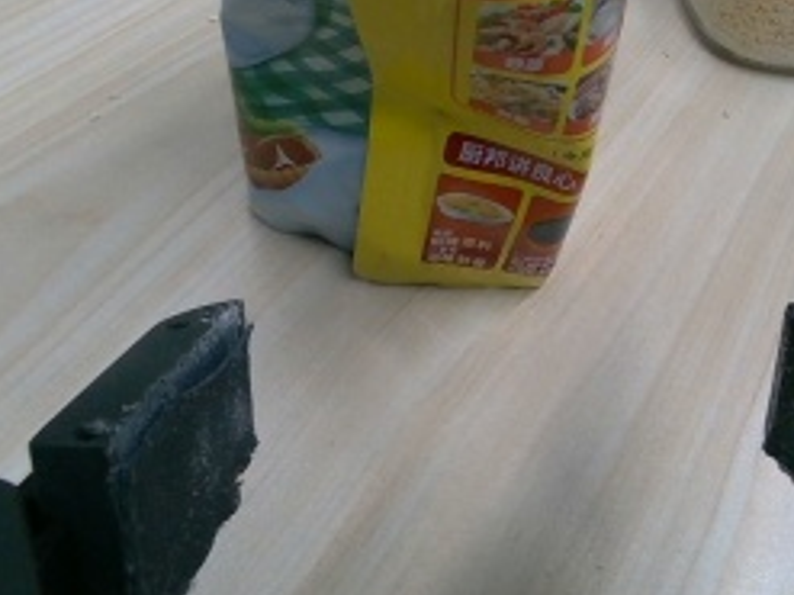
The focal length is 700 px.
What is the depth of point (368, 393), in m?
0.151
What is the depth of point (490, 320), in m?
0.165
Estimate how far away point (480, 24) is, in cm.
9.9
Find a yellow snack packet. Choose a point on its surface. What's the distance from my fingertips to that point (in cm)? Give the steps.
Where the fingertips would meet: pixel (509, 345), depth ≈ 11.4 cm
Yellow snack packet: pixel (422, 27), depth ≈ 10.2 cm
Ahead = object depth − fingertip depth = 10.2 − 11.4 = -1.2 cm
Right of the fingertips ≈ -1.4 cm
Down from the fingertips ≈ -4.7 cm
Total distance = √(ahead² + right² + down²) = √((-1.2)² + (-1.4)² + (-4.7)²) = 5.0 cm
